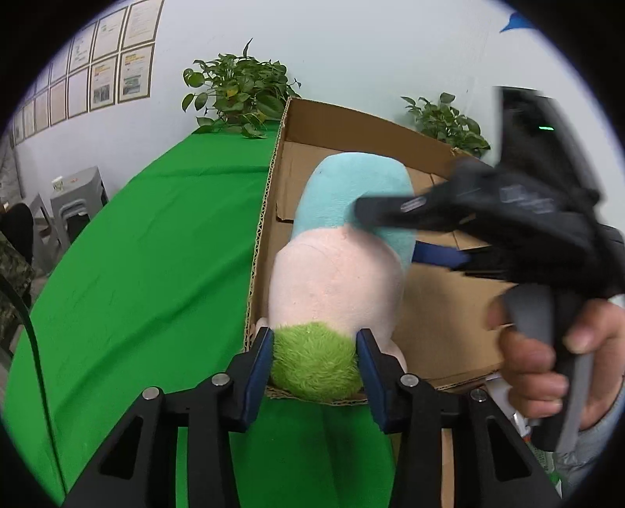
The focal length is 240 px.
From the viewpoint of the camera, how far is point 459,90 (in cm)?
83.1

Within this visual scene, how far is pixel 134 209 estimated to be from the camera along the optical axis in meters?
0.29

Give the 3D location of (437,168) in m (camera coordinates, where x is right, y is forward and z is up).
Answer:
(0.225, 0.370, 0.187)

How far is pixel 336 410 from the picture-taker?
0.17 metres

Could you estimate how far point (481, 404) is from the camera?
56mm

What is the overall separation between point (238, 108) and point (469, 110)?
3.823ft

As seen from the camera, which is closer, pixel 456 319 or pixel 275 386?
pixel 275 386

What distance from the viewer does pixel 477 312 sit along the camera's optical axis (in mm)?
243

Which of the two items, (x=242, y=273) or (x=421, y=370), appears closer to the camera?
(x=421, y=370)

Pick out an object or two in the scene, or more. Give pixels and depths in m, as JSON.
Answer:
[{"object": "soft plush toy", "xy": [344, 258], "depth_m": 0.125}, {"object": "green table cloth", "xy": [136, 273], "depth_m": 0.214}, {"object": "big cardboard box", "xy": [304, 117], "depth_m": 0.300}]

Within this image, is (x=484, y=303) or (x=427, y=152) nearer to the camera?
(x=484, y=303)

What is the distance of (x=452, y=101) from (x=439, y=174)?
1014 mm

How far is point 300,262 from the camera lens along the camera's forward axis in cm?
12.6

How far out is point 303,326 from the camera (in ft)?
0.38

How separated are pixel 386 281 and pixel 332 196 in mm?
60

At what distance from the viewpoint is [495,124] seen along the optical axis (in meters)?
0.72

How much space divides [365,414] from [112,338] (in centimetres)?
23.6

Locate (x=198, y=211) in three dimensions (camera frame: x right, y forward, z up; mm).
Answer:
(-170, 317, 87)
